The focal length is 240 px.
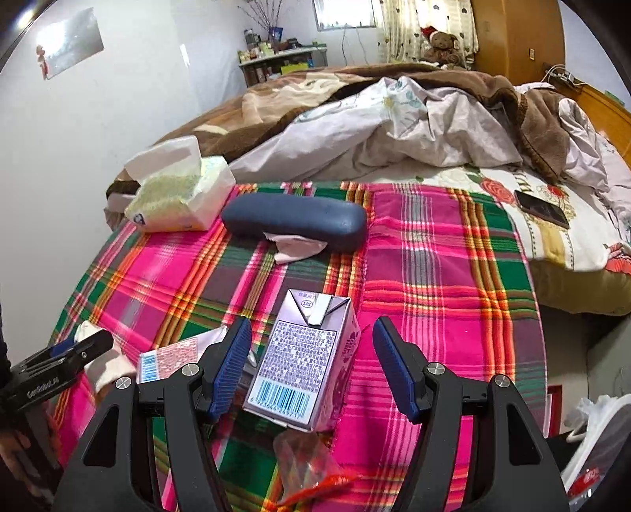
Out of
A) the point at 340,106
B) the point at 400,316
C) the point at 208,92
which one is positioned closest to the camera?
the point at 400,316

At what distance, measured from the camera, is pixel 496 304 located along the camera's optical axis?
0.15 m

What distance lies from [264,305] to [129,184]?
1.835 ft

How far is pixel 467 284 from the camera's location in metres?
0.17

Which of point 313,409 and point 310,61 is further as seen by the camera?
point 310,61

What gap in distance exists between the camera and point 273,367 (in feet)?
0.35

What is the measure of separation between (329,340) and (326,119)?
41.7 centimetres

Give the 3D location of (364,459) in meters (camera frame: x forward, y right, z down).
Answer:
(0.106, 0.033, 0.117)

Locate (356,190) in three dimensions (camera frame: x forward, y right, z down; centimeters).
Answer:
(25.3, 5.2, -7.7)

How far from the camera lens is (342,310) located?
117 millimetres

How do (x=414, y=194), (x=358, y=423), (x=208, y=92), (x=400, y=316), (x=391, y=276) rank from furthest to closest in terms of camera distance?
(x=208, y=92)
(x=414, y=194)
(x=391, y=276)
(x=400, y=316)
(x=358, y=423)

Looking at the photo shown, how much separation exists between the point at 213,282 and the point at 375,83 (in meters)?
0.59

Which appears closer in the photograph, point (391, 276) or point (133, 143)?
point (391, 276)

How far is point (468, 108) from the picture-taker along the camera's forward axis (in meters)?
0.41

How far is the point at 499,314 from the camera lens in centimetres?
14.2

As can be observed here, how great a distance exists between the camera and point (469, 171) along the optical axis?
1.449ft

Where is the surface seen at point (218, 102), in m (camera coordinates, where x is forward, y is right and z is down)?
(1.550, -0.728, -1.277)

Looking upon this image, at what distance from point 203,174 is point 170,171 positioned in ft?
0.13

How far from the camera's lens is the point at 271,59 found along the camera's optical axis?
5.407 feet

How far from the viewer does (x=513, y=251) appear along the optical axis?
0.568ft

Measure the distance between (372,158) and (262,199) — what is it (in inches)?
12.13

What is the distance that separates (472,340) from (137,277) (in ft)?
1.11

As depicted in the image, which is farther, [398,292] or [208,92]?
[208,92]
